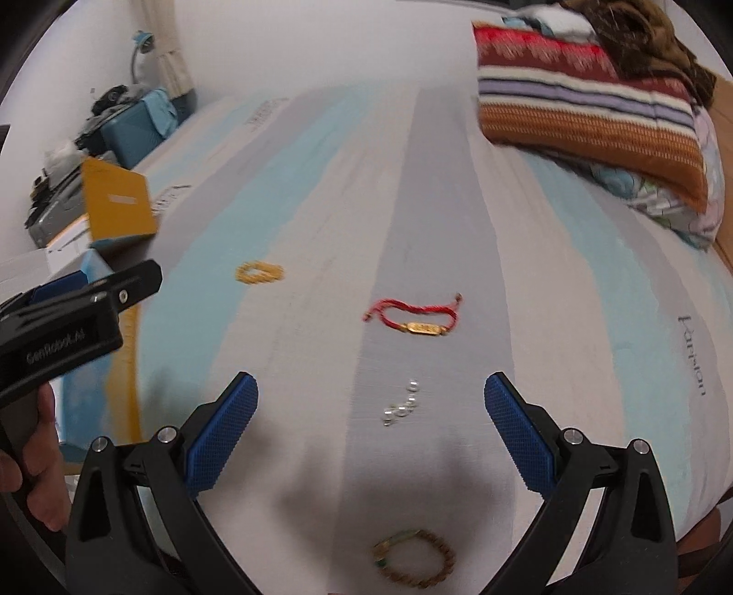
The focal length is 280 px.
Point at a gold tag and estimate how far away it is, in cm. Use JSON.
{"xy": [413, 327], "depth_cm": 26.9}
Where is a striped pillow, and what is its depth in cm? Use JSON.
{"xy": [545, 94], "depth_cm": 44.8}
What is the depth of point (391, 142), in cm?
58.0
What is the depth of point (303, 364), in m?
0.25
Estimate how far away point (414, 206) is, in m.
0.41
